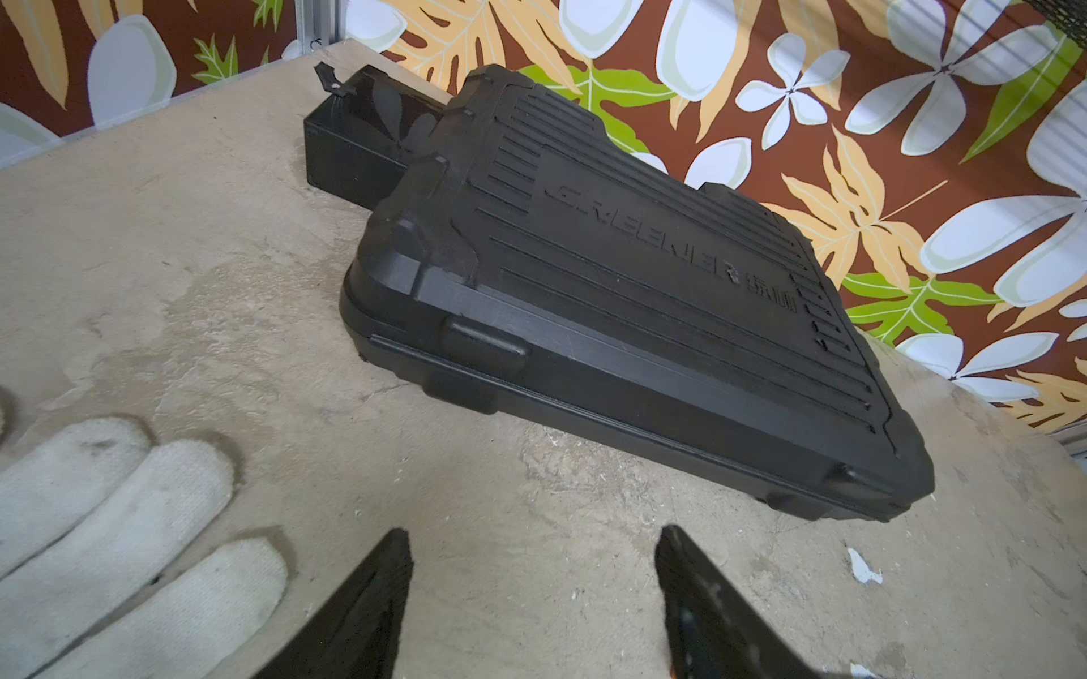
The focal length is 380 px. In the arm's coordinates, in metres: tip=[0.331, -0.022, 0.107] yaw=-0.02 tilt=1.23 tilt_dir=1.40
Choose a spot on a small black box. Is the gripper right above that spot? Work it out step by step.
Small black box: at (353, 147)
Spot straight below the gripper: (449, 610)
Gap right in the image ≈ -0.108 m
Gap up in the image ≈ 0.224 m
Image right, in the arm's axes = (cos(yaw), sin(yaw)) = (cos(-0.02), sin(-0.02)) = (1.000, -0.020)
Image up, in the arm's axes = (-sin(yaw), cos(yaw)) = (0.020, 1.000)
Move = gap right × image right + gap up × image up = -0.108 × (1.000, -0.020) + 0.224 × (0.020, 1.000) = (-0.104, 0.226) m
New position = tip + move = (0.331, -0.022) + (-0.104, 0.226) = (0.227, 0.204) m
Distance to move = √((-0.104)² + 0.226²) = 0.249 m
Lined up (within 0.02 m)? 0.249 ≥ 0.02, so no
